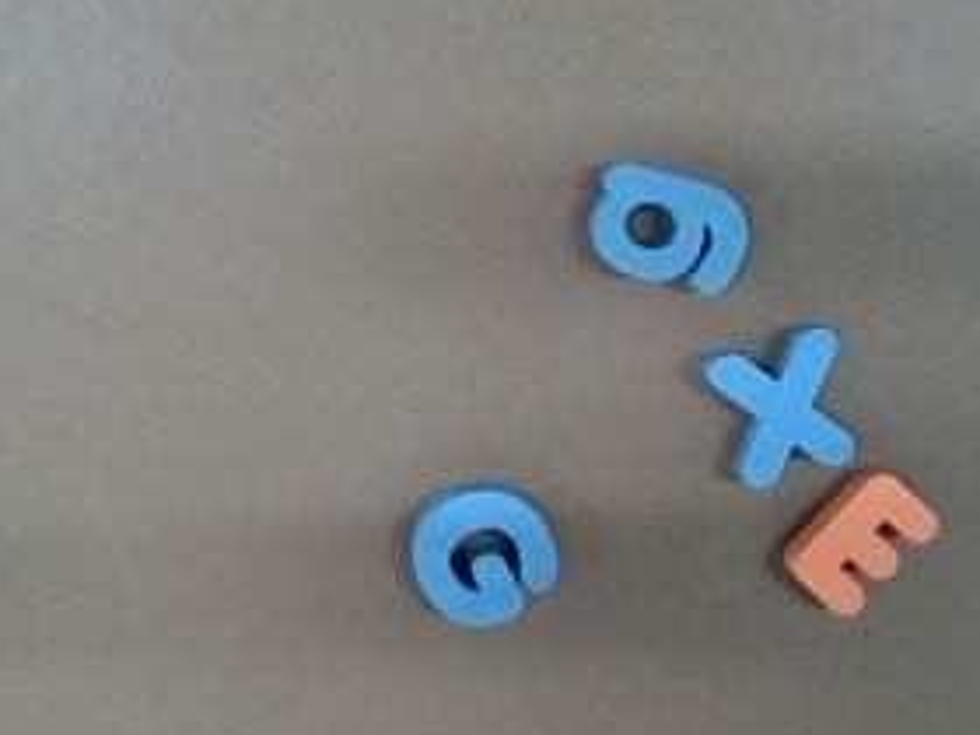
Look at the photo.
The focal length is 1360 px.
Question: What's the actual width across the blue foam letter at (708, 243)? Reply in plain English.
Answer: I'd estimate 0.9 inches.

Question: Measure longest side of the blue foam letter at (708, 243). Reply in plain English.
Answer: My estimate is 1.4 inches.

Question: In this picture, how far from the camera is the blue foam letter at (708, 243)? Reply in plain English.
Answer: 11.7 inches, roughly.

